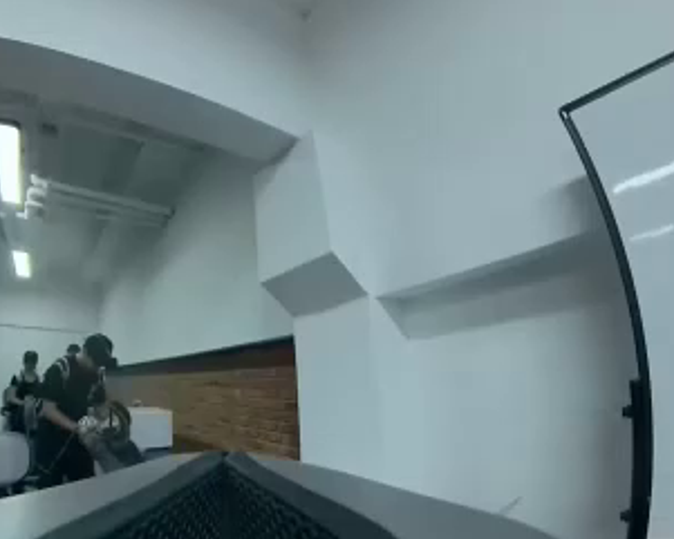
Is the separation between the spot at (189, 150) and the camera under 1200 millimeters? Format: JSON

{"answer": false}

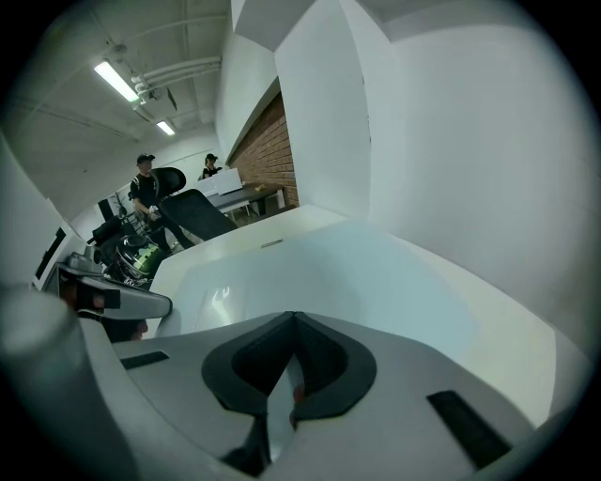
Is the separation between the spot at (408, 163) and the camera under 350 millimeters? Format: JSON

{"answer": true}

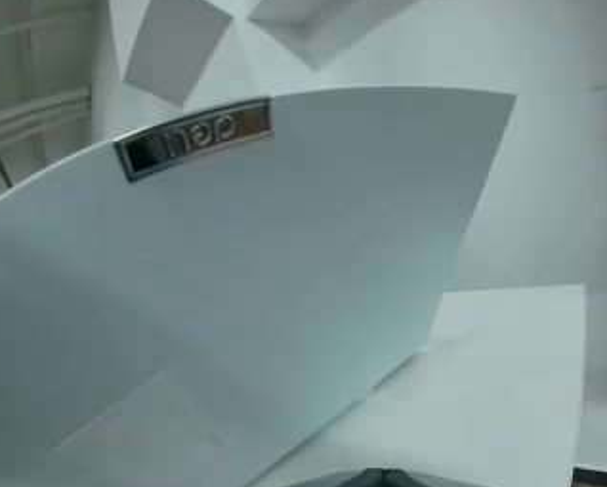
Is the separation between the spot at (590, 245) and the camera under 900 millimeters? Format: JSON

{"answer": true}

